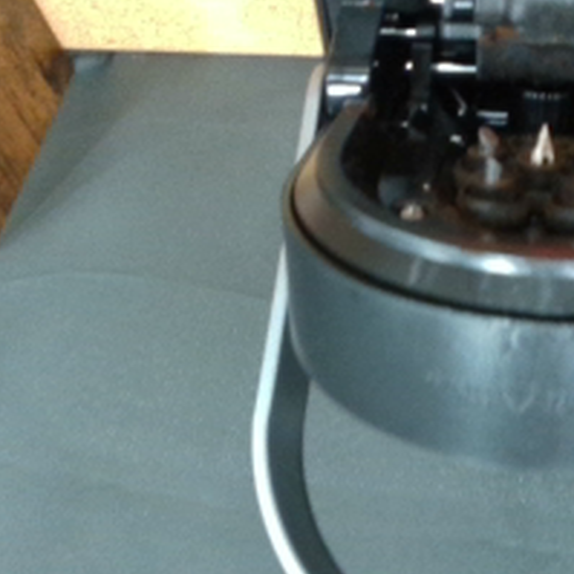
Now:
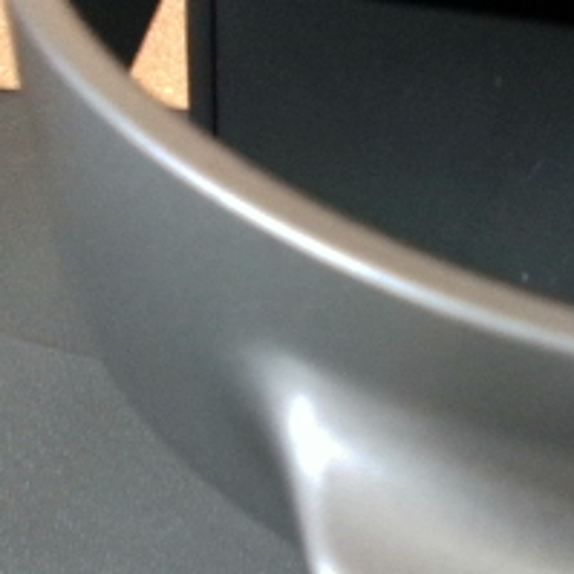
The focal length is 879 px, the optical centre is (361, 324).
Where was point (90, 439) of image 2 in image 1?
hidden
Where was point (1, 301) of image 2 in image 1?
[225, 265]
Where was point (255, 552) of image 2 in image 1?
[416, 465]
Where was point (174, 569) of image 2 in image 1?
[361, 476]
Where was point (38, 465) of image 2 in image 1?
hidden
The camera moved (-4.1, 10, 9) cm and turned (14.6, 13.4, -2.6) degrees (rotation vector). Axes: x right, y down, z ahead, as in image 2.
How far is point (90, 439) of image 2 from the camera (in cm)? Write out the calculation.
Same point in image 1: hidden, so can't triangulate
Depth by eye: about 36.0 cm
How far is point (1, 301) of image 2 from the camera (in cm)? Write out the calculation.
Same point in image 1: (225, 265)
Lens distortion: small
Without the rotation = (225, 265) rotated by (-14.6, -13.4, 2.6) degrees = (-5, 484)
Shift in y = 484 - 301 = 183 px
Pixels from centre = 484 - 324 = 160 px
Depth = (focal length * move down - pixels from centre * move ahead) / shift = (879 * 10 - 160 * 9) / 183 = (8790 - 1440) / 183 = 7350 / 183 = 40.2 cm
